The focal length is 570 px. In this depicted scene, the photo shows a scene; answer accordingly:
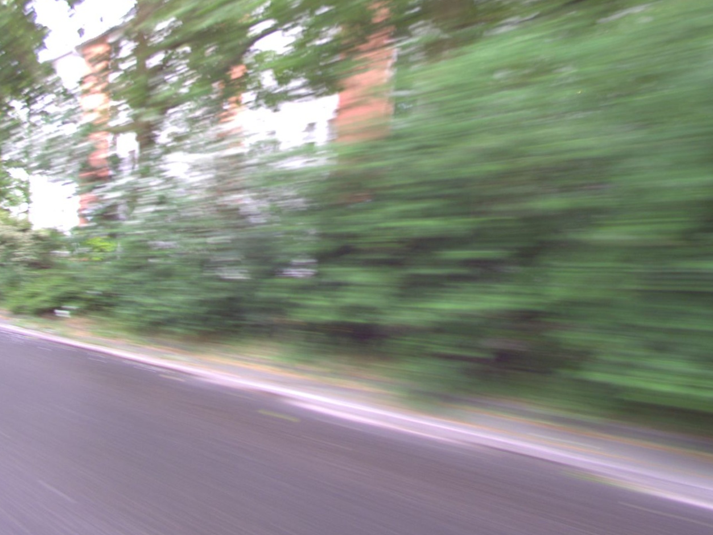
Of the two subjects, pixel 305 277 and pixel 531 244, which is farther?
pixel 305 277

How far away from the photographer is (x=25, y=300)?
1106cm

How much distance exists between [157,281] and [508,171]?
585 centimetres

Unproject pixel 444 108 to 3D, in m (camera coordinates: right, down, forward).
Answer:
(0.77, -1.37, 5.02)

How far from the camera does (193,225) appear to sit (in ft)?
26.4

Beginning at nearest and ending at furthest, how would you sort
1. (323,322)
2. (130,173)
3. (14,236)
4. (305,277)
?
(305,277)
(323,322)
(130,173)
(14,236)

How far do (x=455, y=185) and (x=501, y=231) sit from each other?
0.95m

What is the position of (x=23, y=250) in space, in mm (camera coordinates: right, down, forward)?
(-8406, -416, 13897)

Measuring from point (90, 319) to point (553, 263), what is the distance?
8.02m

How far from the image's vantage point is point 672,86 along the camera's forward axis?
4613 mm

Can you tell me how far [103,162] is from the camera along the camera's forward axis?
9.15 m

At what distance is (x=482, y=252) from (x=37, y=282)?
11.0 meters

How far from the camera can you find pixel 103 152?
28.8 feet

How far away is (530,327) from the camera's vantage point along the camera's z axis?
4888 mm

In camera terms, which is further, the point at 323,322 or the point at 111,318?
the point at 111,318

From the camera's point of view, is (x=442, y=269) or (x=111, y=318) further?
(x=111, y=318)

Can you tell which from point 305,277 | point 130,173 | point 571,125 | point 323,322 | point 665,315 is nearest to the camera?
point 571,125

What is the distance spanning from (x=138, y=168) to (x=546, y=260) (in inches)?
283

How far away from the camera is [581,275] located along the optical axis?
4.29m

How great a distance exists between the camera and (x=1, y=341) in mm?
9353

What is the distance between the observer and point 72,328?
31.5ft

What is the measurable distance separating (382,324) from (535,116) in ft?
12.2

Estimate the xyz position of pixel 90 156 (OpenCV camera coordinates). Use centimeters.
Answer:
(-425, -172, 878)
